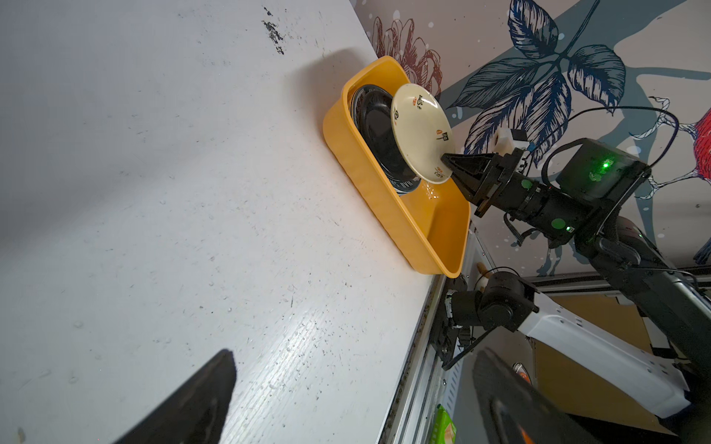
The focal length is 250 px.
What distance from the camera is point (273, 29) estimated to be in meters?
0.368

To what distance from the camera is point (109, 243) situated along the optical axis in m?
0.191

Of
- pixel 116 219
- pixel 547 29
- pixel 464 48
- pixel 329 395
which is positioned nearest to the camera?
pixel 116 219

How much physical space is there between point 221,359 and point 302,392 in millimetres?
226

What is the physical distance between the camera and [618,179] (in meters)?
0.295

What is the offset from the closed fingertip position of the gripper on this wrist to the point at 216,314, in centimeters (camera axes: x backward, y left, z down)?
(-13.6, 12.6, 3.3)

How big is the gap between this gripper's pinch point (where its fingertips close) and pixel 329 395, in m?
0.246

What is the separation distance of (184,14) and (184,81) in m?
0.082

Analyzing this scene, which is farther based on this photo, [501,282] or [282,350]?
[501,282]

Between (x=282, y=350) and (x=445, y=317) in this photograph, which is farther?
(x=445, y=317)

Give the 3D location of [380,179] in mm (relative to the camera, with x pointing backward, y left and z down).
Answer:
(-350, -37, -49)

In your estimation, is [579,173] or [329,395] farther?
[579,173]

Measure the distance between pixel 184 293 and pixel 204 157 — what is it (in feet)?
0.413

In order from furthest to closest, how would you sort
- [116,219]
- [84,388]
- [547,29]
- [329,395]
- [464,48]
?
1. [464,48]
2. [547,29]
3. [329,395]
4. [116,219]
5. [84,388]

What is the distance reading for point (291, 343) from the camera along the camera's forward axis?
27.4 cm

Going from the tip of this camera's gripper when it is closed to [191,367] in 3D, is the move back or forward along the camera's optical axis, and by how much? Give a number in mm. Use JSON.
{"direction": "forward", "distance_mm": 114}

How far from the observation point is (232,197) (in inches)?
10.48

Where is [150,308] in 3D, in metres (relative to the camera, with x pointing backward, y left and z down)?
(-0.199, 0.163, 0.069)

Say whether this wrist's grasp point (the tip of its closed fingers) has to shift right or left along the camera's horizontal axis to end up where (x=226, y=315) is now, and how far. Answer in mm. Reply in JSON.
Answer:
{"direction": "left", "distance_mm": 120}

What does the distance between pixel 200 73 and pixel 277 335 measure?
0.917 feet

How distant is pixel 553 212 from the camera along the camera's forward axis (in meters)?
0.343

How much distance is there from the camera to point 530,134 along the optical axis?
0.558 metres

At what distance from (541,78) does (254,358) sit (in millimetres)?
664

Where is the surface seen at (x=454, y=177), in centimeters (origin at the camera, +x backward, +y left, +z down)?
(-41.0, -16.4, -6.0)

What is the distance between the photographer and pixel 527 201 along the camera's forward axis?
35.4 cm

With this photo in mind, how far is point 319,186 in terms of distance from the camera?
35.7 cm

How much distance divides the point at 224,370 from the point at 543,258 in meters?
0.848
